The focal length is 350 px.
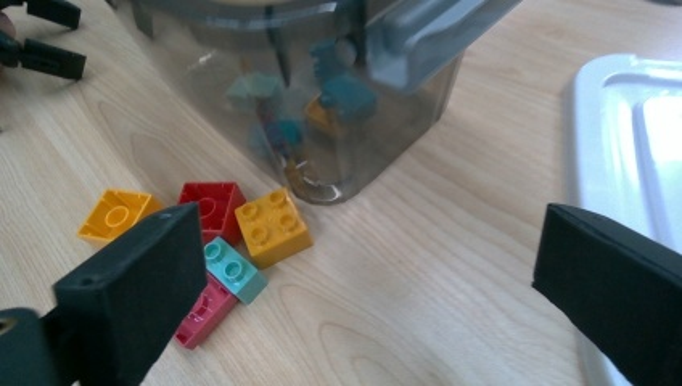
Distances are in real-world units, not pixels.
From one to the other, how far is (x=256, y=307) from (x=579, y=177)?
187 millimetres

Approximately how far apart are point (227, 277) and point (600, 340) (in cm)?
14.1

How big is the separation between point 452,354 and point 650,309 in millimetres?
107

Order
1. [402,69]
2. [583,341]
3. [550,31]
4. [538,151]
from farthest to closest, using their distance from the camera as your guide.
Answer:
[550,31] > [538,151] > [583,341] > [402,69]

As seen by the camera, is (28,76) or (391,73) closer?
(391,73)

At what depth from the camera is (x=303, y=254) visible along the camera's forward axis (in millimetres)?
192

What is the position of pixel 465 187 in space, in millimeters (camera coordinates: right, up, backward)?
(74, 3, -205)

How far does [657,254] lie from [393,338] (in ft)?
0.389

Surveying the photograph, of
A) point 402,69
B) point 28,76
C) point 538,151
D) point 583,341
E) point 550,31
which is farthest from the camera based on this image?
point 28,76

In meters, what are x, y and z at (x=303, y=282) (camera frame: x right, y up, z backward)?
(-0.019, -0.047, -0.183)

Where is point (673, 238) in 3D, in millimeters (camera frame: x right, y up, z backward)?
(162, -22, -169)

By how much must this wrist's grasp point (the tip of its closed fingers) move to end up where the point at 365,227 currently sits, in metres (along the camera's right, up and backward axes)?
(0.006, -0.013, -0.085)

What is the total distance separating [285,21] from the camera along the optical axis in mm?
88

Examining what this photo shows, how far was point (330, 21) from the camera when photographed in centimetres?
9.2

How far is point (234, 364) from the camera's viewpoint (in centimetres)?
16.4

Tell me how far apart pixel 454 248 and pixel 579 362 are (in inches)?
2.79

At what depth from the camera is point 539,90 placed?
9.52 inches

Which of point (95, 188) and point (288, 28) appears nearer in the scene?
point (288, 28)

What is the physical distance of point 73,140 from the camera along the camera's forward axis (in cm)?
26.4

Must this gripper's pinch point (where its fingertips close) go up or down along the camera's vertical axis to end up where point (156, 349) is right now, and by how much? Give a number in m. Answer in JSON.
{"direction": "down", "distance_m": 0.025}

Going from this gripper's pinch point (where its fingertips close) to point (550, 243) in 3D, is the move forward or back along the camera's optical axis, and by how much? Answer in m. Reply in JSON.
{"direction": "back", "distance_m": 0.028}

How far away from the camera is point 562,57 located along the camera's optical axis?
0.849 ft

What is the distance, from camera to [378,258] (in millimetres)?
186

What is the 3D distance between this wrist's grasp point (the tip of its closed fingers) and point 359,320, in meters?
0.080

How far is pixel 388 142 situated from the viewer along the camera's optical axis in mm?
190

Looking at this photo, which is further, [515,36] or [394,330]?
[515,36]

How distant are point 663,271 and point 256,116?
0.130 metres
